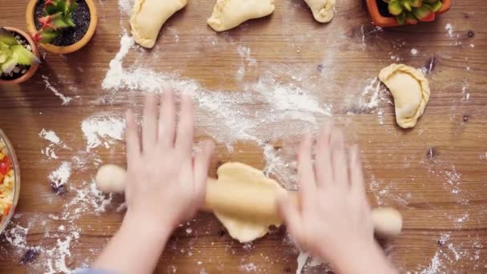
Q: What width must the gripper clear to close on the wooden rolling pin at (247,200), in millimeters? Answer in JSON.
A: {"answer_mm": 39}
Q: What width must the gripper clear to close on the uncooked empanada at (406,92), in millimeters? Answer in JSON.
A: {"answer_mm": 50}
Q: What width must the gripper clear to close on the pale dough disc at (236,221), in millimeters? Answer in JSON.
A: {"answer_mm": 101}
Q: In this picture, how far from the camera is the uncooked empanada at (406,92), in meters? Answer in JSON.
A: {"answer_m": 1.156}
